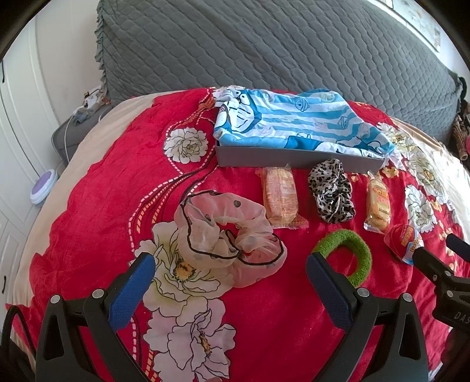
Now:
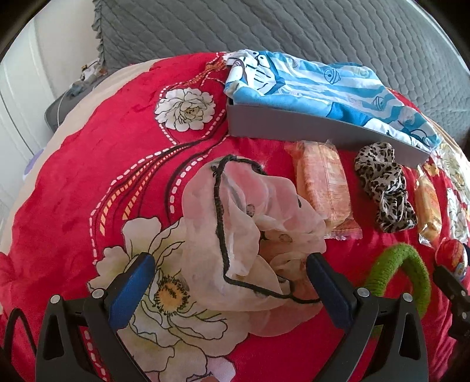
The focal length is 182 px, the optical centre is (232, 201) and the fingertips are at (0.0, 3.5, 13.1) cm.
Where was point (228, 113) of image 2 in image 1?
[216, 151]
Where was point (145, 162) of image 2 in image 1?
[163, 186]
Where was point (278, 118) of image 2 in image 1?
[249, 153]
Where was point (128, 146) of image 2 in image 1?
[145, 174]
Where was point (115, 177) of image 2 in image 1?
[143, 197]
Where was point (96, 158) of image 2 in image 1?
[122, 183]
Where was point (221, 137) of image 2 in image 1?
[213, 167]
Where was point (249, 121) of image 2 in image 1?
[231, 156]
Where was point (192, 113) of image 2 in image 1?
[191, 149]
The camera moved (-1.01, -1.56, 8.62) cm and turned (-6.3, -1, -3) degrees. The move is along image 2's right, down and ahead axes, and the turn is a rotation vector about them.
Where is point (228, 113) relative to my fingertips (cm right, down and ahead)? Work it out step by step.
Same point in image 1: (216, 151)
Lens distortion: too large to triangulate
Depth by eye ≈ 16.3 cm
Right of the camera ≈ -0.4 cm
Down from the camera ≈ -8.6 cm
Offset = (right, down, depth) − fingertips = (-0.4, -8.6, 16.3) − (0.0, 3.5, 13.1) = (-0.4, -12.1, 3.2) cm
If I closed now, would that point be between the fingertips? no
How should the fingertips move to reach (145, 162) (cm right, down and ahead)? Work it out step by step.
Same point in image 1: (163, 186)
Lens distortion: too large to triangulate
Depth by eye ≈ 15.7 cm
Right of the camera ≈ -8.3 cm
Down from the camera ≈ -3.8 cm
Offset = (right, down, depth) − fingertips = (-8.3, -3.8, 15.7) − (0.0, 3.5, 13.1) = (-8.3, -7.3, 2.6) cm
If I closed now, would that point be between the fingertips? no
